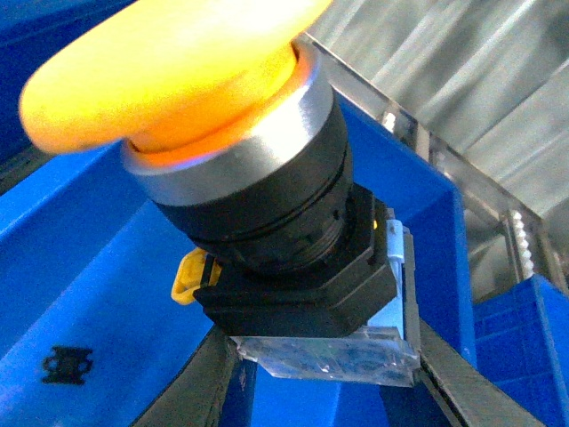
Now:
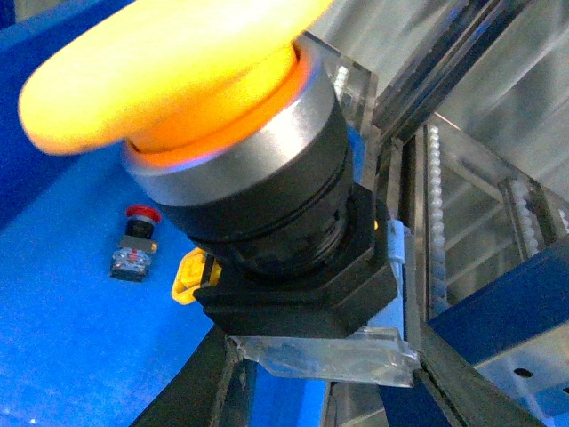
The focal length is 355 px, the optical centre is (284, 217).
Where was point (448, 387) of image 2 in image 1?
on the gripper
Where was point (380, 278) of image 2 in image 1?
on the gripper
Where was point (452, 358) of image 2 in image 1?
on the gripper
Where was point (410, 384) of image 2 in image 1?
on the gripper
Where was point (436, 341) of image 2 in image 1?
on the gripper
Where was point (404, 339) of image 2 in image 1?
on the gripper
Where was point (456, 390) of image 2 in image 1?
on the gripper
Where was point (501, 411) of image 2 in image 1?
on the gripper
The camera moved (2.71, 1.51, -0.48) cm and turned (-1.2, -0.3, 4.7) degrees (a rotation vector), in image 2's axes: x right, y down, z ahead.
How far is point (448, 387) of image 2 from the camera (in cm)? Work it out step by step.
Match in image 1: it moves with the camera, so can't triangulate
Estimated depth ≈ 6.5 cm
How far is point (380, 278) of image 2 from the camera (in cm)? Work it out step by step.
Match in image 1: it moves with the camera, so can't triangulate
Estimated depth ≈ 6.6 cm
